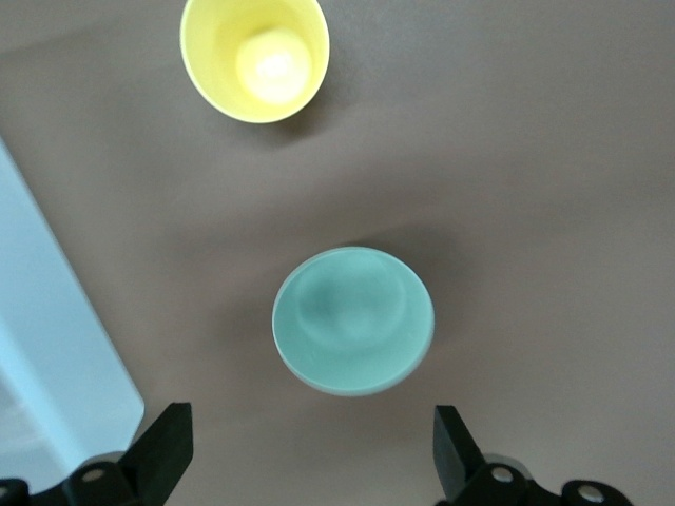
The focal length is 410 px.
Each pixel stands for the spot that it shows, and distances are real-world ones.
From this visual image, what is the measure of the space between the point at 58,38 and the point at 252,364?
0.284 meters

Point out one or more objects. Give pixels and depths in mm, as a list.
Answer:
- cup (255, 53): 284 mm
- bowl (353, 319): 353 mm

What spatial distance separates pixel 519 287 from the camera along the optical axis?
349mm

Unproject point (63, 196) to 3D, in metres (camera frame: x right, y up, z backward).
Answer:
(-0.213, 0.047, -0.312)

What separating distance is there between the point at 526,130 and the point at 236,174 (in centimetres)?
22.3

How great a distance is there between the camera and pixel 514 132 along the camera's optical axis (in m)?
0.309

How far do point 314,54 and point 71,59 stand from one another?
17.2cm

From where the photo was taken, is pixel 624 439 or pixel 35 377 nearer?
pixel 35 377

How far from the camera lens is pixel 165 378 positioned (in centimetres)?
36.5

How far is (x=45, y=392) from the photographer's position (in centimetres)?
26.1

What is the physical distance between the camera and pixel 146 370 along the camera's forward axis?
36.1cm

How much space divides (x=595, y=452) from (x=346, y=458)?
0.252 metres

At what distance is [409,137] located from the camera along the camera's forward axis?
307mm

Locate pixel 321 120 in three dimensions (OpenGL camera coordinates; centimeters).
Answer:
(-1.5, 10.1, -30.2)

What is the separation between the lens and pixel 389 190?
0.319 metres

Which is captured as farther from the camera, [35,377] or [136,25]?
[136,25]

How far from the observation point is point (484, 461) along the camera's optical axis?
0.115 meters

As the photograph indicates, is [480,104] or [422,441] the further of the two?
[422,441]
